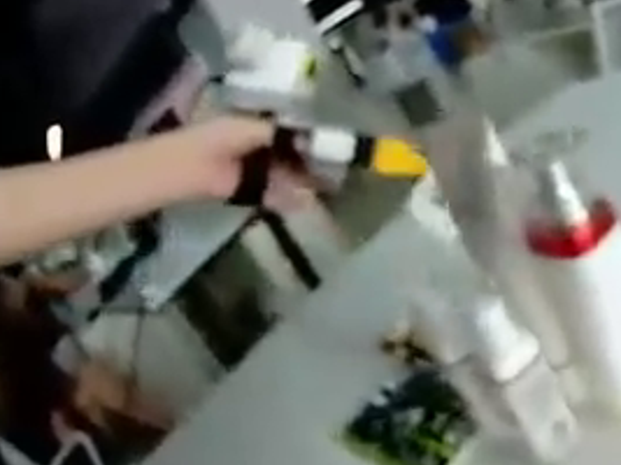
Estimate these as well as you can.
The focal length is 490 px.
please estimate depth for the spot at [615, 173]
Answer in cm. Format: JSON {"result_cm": 49.2}
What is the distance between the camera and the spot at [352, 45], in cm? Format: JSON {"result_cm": 487.6}
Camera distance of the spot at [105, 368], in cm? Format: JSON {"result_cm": 163.0}
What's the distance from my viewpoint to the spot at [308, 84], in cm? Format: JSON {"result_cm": 41.8}
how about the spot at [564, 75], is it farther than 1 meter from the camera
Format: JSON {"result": true}
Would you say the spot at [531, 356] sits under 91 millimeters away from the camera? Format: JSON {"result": false}
